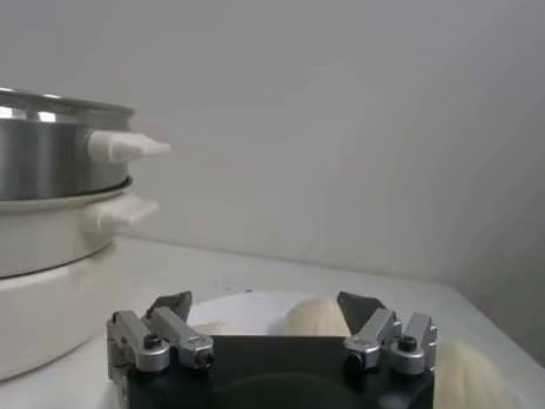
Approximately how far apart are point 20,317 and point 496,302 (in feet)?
2.241

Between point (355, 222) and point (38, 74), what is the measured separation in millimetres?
598

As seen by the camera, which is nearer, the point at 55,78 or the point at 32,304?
the point at 32,304

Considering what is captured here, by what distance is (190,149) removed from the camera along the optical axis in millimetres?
646

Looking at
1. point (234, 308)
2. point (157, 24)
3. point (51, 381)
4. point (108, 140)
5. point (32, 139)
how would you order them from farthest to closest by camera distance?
point (157, 24) → point (234, 308) → point (51, 381) → point (108, 140) → point (32, 139)

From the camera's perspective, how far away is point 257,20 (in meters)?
0.607

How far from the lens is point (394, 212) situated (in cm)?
64.2

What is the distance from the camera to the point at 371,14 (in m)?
0.594

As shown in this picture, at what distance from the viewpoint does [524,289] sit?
0.649m

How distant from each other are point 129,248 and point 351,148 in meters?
0.402

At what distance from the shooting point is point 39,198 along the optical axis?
254 millimetres

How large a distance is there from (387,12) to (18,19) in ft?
1.984

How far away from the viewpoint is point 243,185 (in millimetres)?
650

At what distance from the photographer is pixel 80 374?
12.65 inches

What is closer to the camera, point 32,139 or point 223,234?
point 32,139

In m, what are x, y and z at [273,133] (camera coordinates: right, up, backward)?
(0.000, 0.116, -0.633)

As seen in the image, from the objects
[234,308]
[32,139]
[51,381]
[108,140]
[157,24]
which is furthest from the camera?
[157,24]

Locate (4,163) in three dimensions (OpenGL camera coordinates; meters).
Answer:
(-0.170, 0.026, -0.232)

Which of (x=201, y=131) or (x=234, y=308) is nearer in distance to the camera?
(x=234, y=308)

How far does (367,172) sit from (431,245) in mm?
162

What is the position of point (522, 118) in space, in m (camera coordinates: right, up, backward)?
(0.376, 0.130, -0.603)

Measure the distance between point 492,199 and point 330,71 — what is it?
326 millimetres

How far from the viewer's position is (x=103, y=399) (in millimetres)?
300
